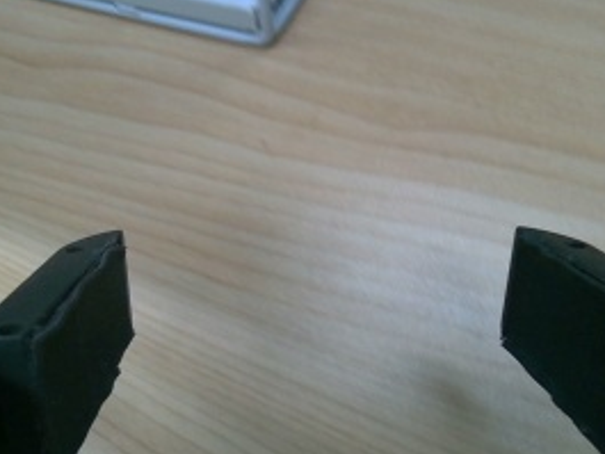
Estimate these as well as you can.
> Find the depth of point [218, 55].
177 millimeters
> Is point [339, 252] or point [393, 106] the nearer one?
Point [339, 252]
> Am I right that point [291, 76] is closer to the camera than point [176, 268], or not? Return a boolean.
False
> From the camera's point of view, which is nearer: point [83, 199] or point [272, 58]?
Point [83, 199]
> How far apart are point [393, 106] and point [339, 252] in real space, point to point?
57 millimeters
